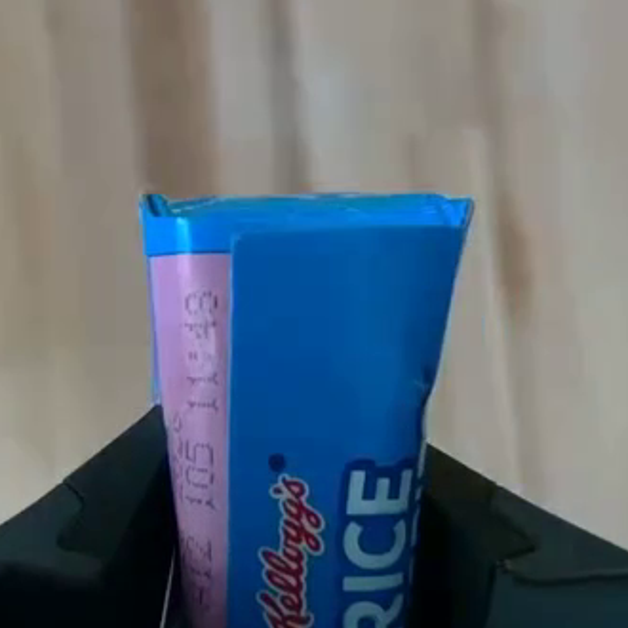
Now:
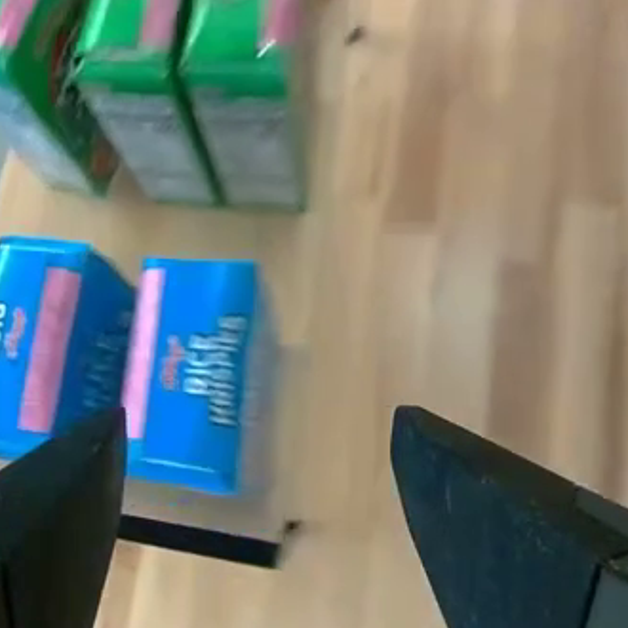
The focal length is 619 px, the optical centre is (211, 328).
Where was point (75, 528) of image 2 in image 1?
on the gripper
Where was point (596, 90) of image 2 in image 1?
out of view
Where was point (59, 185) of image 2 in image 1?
out of view
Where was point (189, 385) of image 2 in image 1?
out of view
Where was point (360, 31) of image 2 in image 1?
out of view
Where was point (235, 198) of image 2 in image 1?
out of view
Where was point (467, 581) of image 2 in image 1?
on the gripper
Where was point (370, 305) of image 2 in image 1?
out of view
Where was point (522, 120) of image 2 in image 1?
out of view
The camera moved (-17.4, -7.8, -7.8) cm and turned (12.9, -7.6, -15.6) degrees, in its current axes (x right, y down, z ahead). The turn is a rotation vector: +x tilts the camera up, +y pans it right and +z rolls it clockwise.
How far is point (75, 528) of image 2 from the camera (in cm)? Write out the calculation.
Match in image 1: it moves with the camera, so can't triangulate
Estimated depth: about 7.8 cm
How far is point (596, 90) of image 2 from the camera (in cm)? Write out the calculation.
Match in image 1: out of view, so can't triangulate
Estimated depth: about 46.3 cm
